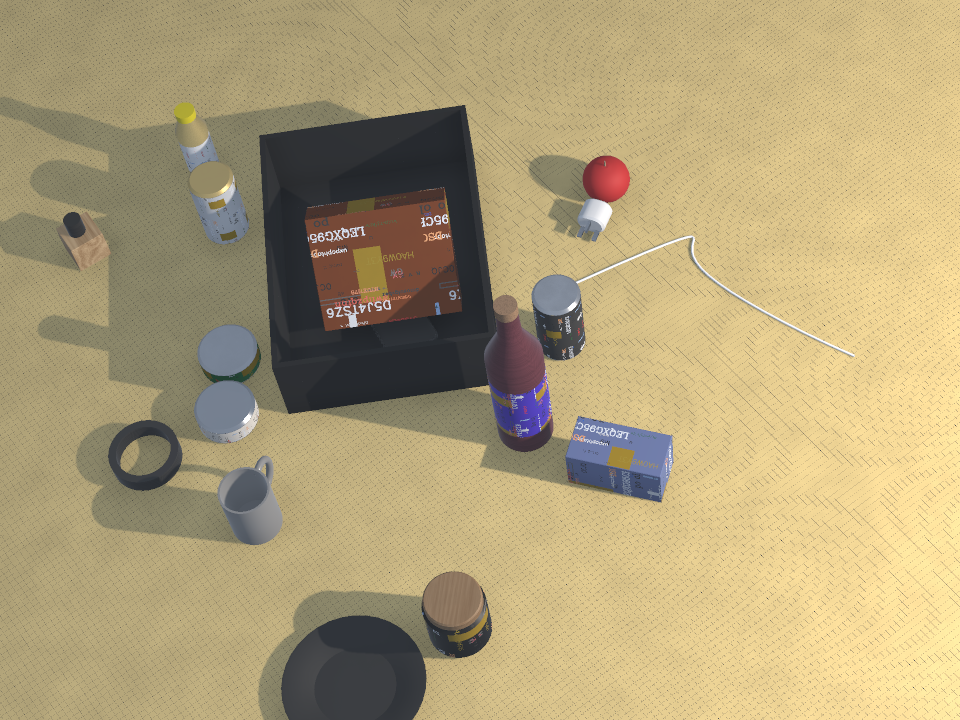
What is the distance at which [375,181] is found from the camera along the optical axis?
2.896 m

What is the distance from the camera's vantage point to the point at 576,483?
2593mm

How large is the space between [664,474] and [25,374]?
92.8 centimetres

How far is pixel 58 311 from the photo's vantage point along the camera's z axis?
2.833 metres

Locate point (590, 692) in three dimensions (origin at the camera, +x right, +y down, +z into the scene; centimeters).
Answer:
(13.8, 41.5, 243.8)

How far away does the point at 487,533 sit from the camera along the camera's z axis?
2.570 meters

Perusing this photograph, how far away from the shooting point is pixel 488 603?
2517 millimetres

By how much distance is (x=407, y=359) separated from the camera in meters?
2.614

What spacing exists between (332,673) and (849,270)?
91.1cm

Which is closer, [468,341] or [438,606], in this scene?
[438,606]

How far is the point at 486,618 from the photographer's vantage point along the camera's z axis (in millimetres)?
2441

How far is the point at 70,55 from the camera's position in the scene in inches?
121.90

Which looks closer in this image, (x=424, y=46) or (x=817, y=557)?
(x=817, y=557)

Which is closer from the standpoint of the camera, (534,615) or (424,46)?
(534,615)

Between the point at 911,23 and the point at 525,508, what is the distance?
3.253ft

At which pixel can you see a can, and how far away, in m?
[218,202], 2.777 m

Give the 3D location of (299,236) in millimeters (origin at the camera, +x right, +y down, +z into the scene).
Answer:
(-264, -181, 2856)

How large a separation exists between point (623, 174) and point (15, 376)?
0.913m
